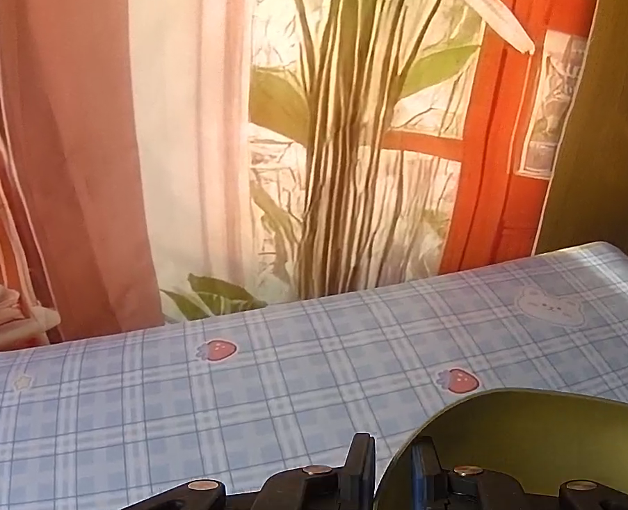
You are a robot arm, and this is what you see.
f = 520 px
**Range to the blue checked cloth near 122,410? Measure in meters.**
The blue checked cloth near 122,410 sits about 0.335m away.

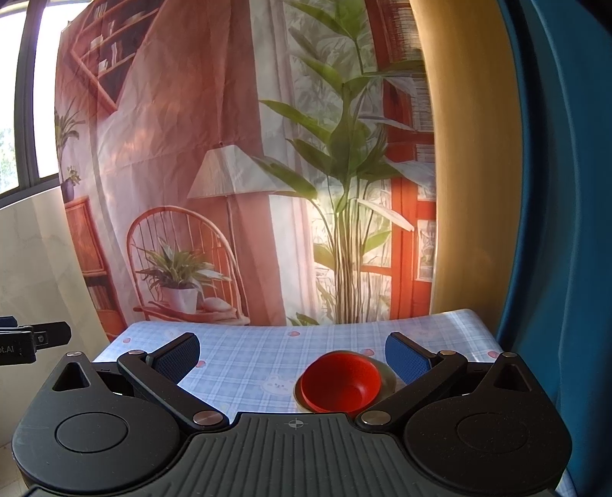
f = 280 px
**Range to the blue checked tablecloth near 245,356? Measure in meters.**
The blue checked tablecloth near 245,356 sits about 0.595m away.

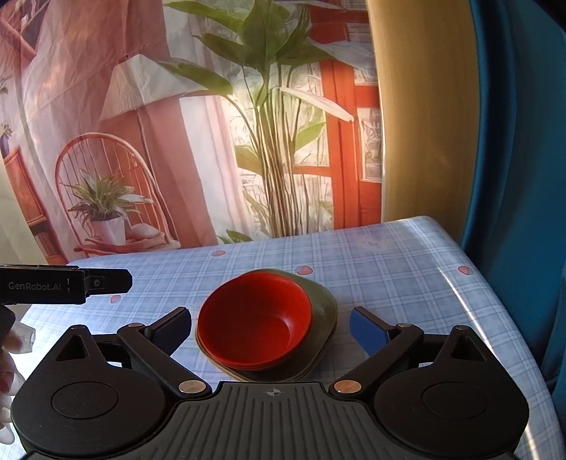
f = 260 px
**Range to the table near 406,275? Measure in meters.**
The table near 406,275 sits about 0.369m away.

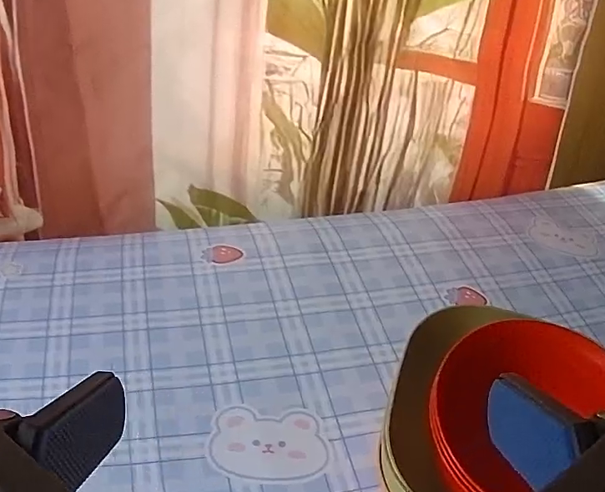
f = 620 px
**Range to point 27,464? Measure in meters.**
Point 27,464 sits about 0.080m away.

